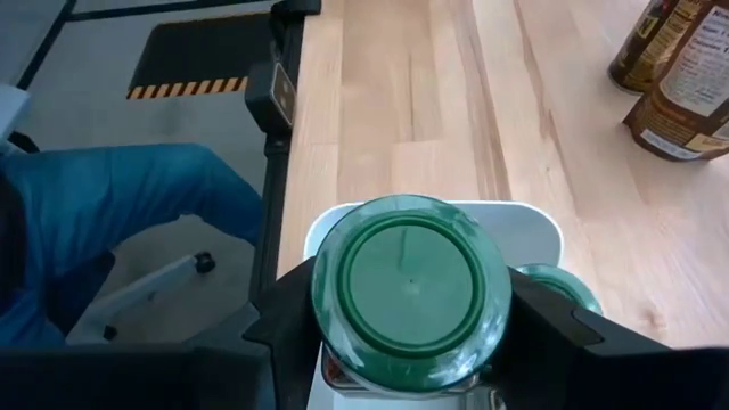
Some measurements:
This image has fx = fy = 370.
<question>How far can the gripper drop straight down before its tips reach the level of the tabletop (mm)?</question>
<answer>161 mm</answer>
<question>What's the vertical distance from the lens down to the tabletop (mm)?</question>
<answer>267 mm</answer>
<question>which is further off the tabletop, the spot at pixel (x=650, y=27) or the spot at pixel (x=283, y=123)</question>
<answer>The spot at pixel (x=650, y=27)</answer>
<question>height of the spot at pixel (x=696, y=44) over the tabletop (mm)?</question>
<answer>85 mm</answer>
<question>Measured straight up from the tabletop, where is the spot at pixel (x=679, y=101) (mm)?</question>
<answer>48 mm</answer>
